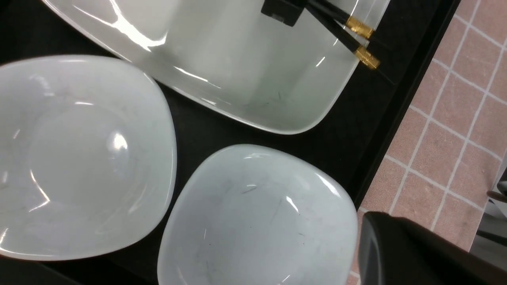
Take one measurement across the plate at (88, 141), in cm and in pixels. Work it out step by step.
Actual size: about 13.0 cm
Opposite edges: (88, 56), (88, 256)
Size in the image = 256 - 56 = 200 px
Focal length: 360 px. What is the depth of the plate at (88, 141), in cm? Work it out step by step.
Depth = focal length * actual size / size in the image = 360 * 13.0 / 200 = 23.4 cm
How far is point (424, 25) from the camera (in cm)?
30.7
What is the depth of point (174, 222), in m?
0.24
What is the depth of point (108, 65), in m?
0.24
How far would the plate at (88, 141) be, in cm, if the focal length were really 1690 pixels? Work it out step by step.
Depth = focal length * actual size / size in the image = 1690 * 13.0 / 200 = 109.8 cm
